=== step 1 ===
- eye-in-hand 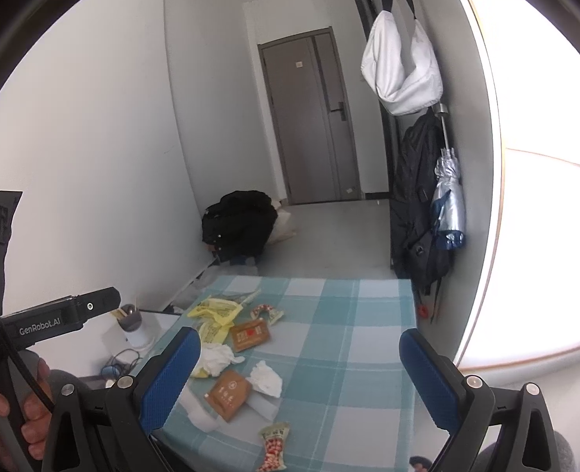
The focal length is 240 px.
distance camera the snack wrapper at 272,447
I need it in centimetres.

Around 18.2 centimeters.

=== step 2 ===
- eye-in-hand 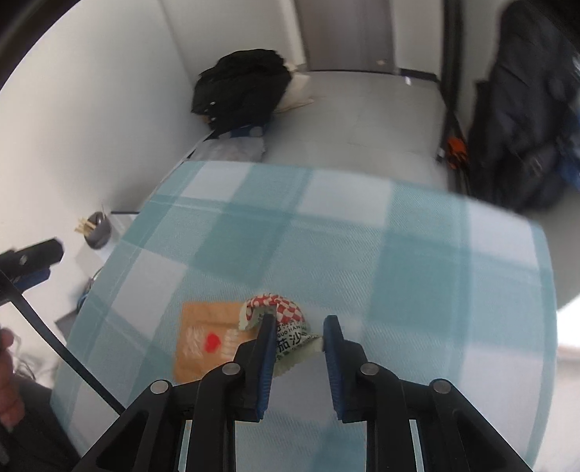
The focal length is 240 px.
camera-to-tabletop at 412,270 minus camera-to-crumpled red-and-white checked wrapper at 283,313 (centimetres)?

It's 3.1 centimeters farther away.

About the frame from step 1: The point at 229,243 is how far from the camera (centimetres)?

About 128.4 centimeters.

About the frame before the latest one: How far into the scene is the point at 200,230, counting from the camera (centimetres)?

It's roughly 147.1 centimeters from the lens.

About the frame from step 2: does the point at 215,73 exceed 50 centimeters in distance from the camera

Yep.

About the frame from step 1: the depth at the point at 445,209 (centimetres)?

I'd estimate 43.1 centimeters.

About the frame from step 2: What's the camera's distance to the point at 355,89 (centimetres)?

About 146.9 centimeters.

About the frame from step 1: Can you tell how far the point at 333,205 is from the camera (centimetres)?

About 253.1 centimeters.

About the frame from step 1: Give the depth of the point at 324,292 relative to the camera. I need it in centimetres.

About 44.3 centimeters.

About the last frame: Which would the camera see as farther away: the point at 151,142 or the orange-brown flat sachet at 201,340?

The point at 151,142 is the more distant one.

